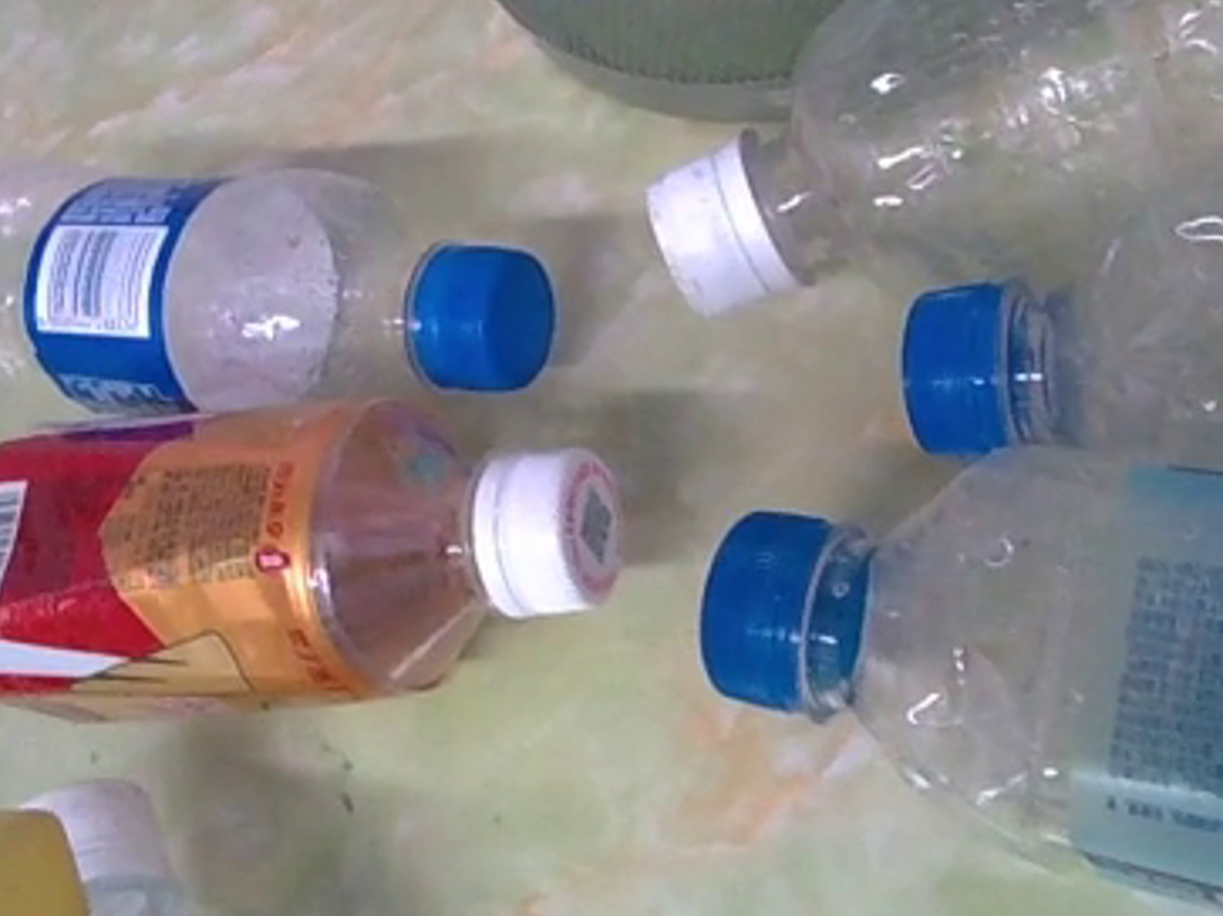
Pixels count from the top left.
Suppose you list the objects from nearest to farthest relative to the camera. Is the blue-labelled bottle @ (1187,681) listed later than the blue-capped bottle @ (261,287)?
No

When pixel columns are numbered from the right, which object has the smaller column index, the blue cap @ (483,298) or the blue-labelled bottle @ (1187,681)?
The blue-labelled bottle

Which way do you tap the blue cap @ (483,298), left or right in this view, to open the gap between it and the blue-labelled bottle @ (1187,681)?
Left

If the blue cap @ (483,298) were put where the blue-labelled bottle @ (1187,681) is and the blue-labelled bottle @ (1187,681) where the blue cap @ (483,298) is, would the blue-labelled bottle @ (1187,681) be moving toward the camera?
No

